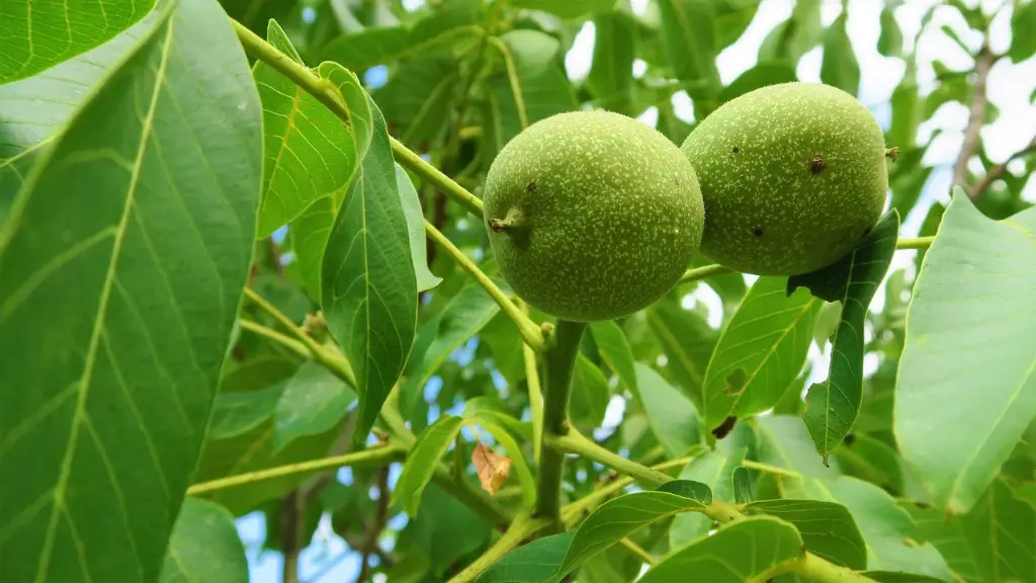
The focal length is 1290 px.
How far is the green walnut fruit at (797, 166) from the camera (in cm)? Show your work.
Endpoints: (681, 149), (889, 151)
True span ≈ 4.1 cm
Span in pixels = √((889 − 681)² + (151 − 149)²) = 208 px
Distance from the camera = focal length × true span / span in pixels = 1290 × 4.1 / 208 = 25.4 cm
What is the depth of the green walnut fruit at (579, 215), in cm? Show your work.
Endpoints: (483, 215), (705, 215)
True span ≈ 4.1 cm
Span in pixels = 705 − 483 = 222 px
Distance from the camera = focal length × true span / span in pixels = 1290 × 4.1 / 222 = 23.8 cm
